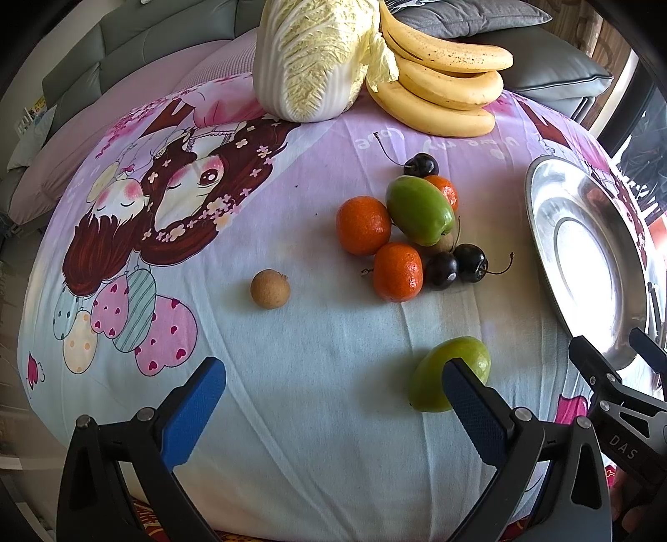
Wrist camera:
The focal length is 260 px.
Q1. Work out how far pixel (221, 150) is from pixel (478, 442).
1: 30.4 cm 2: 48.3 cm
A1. 1

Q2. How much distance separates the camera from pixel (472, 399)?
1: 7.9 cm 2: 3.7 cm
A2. 1

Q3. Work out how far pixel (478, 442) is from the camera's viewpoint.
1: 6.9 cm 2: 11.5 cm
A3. 1

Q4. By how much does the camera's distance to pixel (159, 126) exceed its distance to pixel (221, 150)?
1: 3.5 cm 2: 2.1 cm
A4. 1

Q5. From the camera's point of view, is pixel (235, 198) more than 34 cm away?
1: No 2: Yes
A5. 1

